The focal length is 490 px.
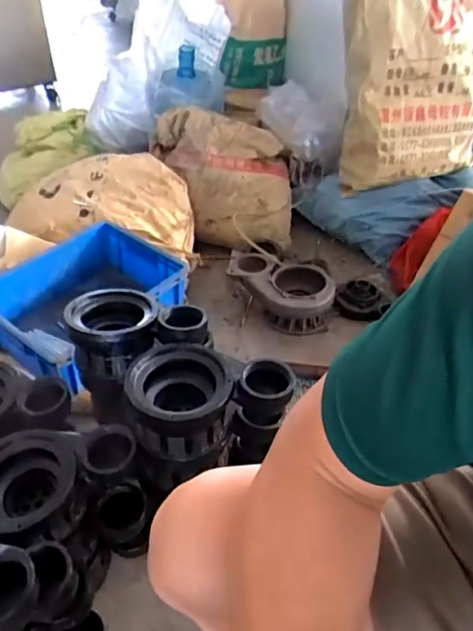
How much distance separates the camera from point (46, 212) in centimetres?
132.5

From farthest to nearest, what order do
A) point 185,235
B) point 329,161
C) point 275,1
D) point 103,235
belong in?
point 275,1 → point 329,161 → point 185,235 → point 103,235

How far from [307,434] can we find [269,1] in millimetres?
1799

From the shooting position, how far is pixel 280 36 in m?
1.83

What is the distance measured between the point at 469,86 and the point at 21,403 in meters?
1.32

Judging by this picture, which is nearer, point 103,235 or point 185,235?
point 103,235

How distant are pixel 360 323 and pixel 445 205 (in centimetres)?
43.9

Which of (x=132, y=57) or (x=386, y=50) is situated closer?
(x=386, y=50)

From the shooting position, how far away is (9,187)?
1.72 meters

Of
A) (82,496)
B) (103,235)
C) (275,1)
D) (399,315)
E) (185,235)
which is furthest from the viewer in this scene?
(275,1)

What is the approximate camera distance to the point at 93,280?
48.64 inches

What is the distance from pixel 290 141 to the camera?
1.51 meters

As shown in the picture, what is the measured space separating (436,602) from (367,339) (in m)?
0.24

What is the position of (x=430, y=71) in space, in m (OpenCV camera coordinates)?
(0.501, -0.632, 1.268)

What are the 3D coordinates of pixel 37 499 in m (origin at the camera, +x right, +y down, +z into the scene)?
(-0.290, 0.268, 0.716)

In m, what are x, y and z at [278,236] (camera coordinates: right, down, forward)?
(0.126, -0.237, 1.476)

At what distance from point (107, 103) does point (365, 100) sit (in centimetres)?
93.5

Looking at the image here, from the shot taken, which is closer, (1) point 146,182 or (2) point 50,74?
(1) point 146,182

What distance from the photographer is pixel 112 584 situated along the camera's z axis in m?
0.79

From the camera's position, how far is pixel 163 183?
1.38 meters

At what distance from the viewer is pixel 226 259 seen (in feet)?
4.93

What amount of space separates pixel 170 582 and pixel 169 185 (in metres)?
1.17

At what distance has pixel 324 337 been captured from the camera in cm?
124.2
